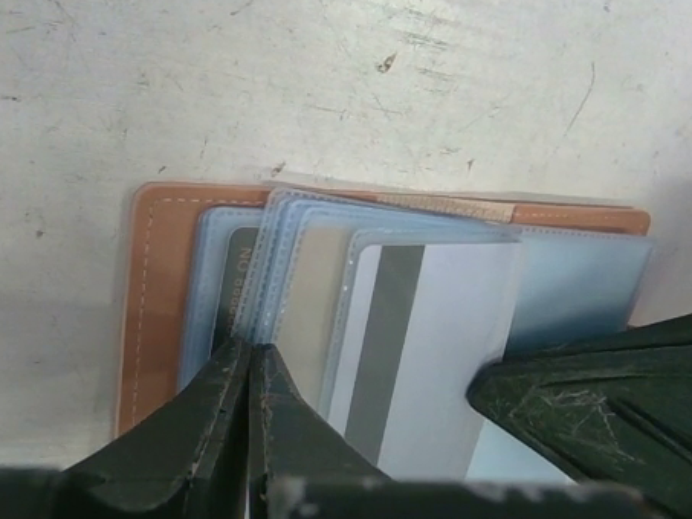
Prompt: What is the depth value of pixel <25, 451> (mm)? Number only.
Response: 142

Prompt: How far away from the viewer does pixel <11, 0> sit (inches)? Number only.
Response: 4.3

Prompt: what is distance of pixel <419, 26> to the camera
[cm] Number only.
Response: 15.2

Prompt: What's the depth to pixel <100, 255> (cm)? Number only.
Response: 13.4

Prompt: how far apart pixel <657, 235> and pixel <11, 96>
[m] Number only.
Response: 0.201

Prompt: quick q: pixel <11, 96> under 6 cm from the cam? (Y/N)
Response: N

